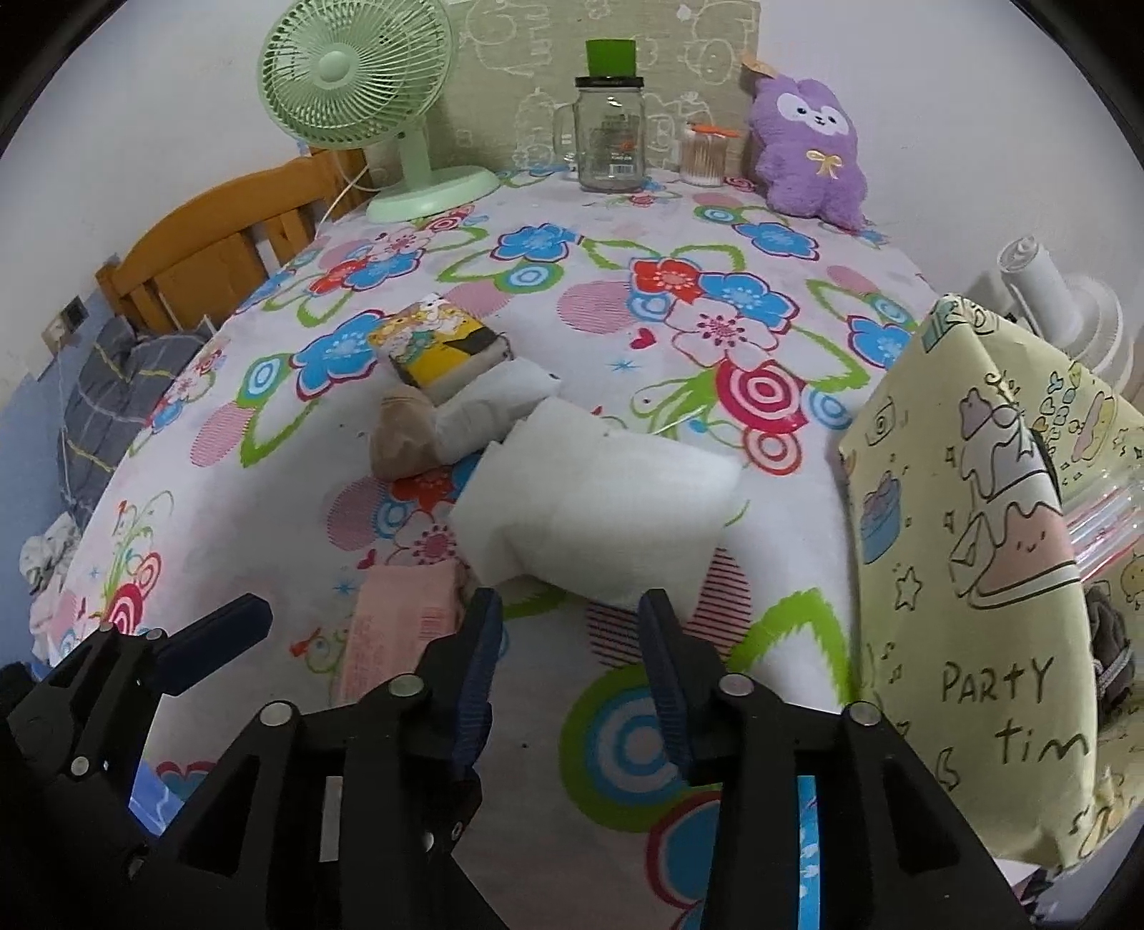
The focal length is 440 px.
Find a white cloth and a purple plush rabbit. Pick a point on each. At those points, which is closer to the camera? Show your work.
White cloth: pixel (601, 511), depth ≈ 14.3 cm
Purple plush rabbit: pixel (808, 162), depth ≈ 32.1 cm
Compare the depths: 14.3 < 32.1
Answer: white cloth
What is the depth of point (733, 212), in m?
0.363
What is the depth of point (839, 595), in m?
0.144
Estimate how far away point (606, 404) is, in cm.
20.7
